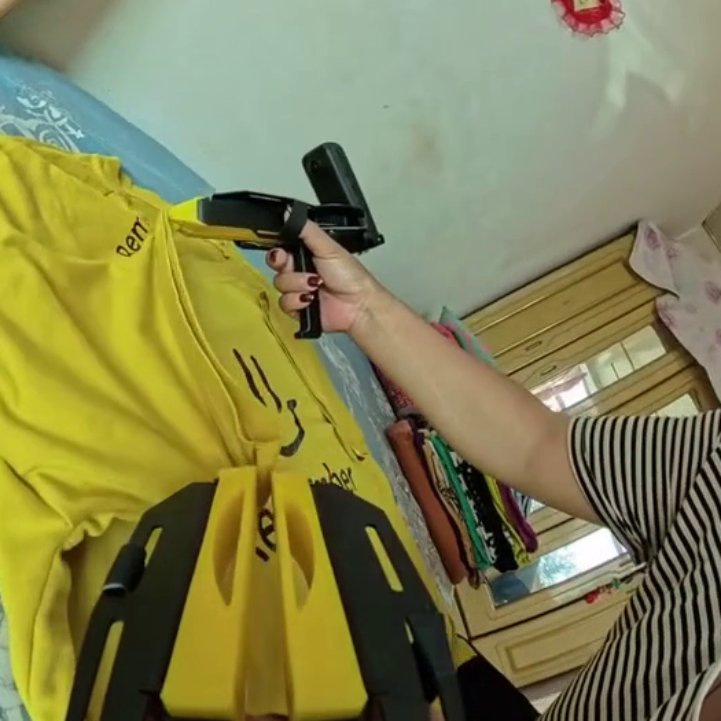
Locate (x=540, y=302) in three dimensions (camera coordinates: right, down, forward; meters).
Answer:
(1.139, -0.413, 2.433)

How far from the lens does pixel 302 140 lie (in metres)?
1.017

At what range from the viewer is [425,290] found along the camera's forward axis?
2026mm

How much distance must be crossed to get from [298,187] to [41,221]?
0.973 metres

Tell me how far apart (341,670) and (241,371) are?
46.2 centimetres

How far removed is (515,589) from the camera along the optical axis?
2.064 meters

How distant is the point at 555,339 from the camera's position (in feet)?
7.697

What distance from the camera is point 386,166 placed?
48.14 inches

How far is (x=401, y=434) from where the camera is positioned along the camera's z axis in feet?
4.075

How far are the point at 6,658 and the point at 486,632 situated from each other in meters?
2.681

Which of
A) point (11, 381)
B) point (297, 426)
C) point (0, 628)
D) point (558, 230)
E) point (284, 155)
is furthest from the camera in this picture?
point (558, 230)

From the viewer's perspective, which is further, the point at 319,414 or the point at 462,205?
the point at 462,205

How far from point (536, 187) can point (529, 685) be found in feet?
9.277

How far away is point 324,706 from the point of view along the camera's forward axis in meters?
0.048

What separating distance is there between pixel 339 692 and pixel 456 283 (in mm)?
2167

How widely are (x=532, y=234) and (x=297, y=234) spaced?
198.9cm

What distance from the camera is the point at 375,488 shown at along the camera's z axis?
757 mm

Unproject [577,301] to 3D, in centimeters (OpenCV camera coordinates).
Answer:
(138.2, -44.7, 238.1)

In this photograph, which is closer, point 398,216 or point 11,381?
point 11,381

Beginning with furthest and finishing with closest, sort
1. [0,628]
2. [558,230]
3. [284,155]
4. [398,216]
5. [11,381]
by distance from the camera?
[558,230] → [398,216] → [284,155] → [11,381] → [0,628]

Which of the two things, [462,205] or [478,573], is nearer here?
[478,573]

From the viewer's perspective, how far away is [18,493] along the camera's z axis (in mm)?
135

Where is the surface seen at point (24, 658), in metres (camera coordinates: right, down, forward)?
(-0.135, 0.113, 0.082)
